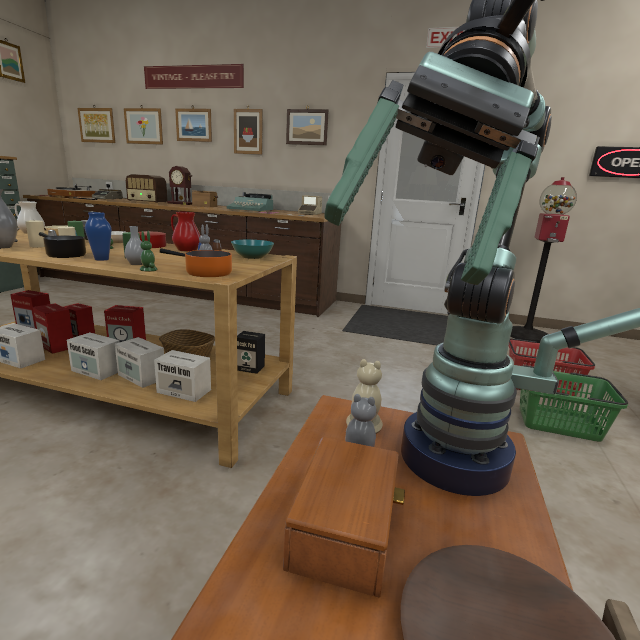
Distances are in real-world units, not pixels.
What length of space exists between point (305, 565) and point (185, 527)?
1077mm

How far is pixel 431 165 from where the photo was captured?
317 millimetres

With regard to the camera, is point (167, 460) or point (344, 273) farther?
point (344, 273)

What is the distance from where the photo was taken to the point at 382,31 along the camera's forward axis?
11.061 feet

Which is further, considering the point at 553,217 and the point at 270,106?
the point at 270,106

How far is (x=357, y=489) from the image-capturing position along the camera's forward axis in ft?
1.611

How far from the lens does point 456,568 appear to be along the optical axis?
0.467m

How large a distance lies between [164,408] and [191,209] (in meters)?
2.423

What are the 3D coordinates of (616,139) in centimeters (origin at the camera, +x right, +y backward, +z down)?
(229.8, -313.0, -139.9)

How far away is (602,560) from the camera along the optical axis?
1.313 metres

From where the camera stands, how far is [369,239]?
389.4 centimetres

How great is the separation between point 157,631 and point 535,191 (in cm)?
373.9

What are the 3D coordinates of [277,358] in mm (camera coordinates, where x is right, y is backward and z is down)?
(-232, -2206, 210)

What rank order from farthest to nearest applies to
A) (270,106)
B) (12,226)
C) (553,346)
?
(270,106), (12,226), (553,346)

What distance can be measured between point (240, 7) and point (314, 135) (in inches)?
50.75

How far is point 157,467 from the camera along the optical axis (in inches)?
63.71

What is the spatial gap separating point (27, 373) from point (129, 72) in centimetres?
359.3

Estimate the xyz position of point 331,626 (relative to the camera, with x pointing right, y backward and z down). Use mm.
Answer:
(12, -409, 311)

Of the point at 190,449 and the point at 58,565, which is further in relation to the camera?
the point at 190,449

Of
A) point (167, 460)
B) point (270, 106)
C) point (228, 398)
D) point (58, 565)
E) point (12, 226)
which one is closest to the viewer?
point (58, 565)

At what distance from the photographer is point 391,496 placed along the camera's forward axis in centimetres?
48.4

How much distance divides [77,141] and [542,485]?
533.0 cm

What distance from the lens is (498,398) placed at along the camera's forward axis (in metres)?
0.575
